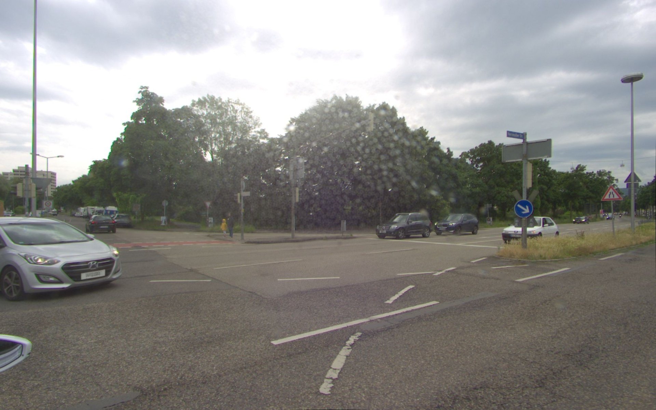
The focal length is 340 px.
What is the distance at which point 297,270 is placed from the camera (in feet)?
30.0

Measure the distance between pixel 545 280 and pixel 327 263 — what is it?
18.6ft

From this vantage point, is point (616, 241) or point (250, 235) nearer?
point (616, 241)

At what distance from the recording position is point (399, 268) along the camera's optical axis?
9.45m

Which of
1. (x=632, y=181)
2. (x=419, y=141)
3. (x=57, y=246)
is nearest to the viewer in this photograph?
(x=57, y=246)

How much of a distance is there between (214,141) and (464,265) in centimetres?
3533

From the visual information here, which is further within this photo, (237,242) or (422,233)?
(422,233)

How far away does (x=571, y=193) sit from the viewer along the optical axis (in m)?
68.5

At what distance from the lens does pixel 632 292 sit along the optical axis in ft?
21.4

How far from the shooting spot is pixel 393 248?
15467 millimetres

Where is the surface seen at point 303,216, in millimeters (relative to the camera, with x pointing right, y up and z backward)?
(-2724, -579, -37443)

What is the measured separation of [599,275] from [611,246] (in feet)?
24.4

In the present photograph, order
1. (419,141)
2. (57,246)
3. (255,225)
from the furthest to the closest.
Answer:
(419,141) → (255,225) → (57,246)

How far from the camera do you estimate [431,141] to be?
43.8 m

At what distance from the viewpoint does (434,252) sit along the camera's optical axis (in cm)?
1371

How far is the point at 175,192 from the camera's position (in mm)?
35650

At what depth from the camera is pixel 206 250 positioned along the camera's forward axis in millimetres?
14346

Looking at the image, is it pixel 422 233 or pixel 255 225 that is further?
pixel 255 225

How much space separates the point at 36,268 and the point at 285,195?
28.6 metres

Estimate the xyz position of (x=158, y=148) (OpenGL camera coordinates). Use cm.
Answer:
(-1723, 611, -3391)

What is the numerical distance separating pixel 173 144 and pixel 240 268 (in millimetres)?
31194

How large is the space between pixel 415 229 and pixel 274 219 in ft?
63.7

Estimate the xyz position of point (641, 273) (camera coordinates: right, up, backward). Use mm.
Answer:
(8095, -1535, -8680)
